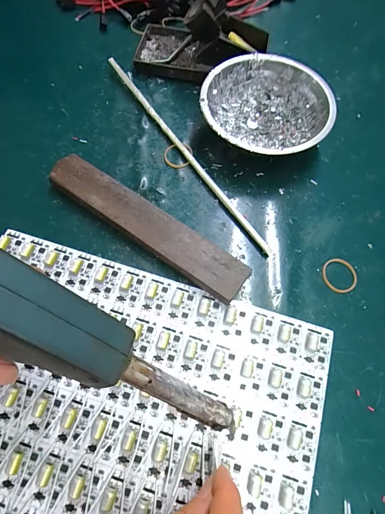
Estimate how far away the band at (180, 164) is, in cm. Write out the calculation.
Edges: (163, 153), (191, 153)
True size ≈ 2.8 cm
Size in pixels = 191 − 163 = 28 px
Focal length ≈ 320 px
Depth = focal length × true size ÷ size in pixels = 320 × 2.8 ÷ 28 = 32.0 cm
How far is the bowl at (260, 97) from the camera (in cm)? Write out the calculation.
Edges: (199, 103), (336, 103)
True size ≈ 13.5 cm
Size in pixels = 336 − 199 = 137 px
Depth = focal length × true size ÷ size in pixels = 320 × 13.5 ÷ 137 = 31.5 cm
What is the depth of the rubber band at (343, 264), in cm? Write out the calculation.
Edges: (321, 276), (357, 276)
True size ≈ 3.1 cm
Size in pixels = 357 − 321 = 36 px
Depth = focal length × true size ÷ size in pixels = 320 × 3.1 ÷ 36 = 27.6 cm
